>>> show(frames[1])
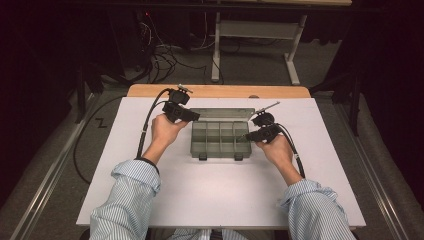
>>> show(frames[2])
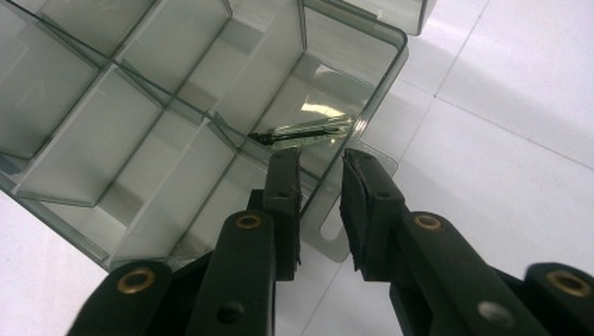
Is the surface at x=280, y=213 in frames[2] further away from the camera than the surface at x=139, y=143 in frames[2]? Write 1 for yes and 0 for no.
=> 0
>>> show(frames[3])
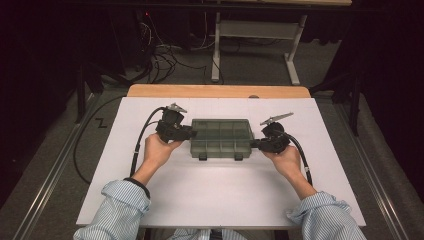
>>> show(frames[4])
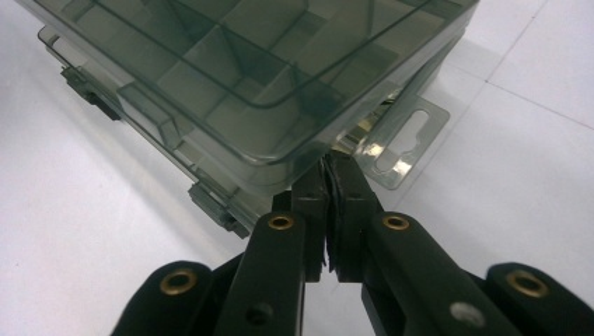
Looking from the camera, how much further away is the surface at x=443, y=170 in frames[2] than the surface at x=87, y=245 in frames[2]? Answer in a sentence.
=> The gap is 3.1cm.
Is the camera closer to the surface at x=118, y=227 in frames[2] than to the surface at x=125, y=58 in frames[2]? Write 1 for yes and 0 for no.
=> 0
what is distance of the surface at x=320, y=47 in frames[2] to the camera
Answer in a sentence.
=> I'd estimate 15.2cm.
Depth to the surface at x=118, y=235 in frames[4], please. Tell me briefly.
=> Around 16.6cm.
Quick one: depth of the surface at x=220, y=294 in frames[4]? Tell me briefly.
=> Somewhere near 6.2cm.
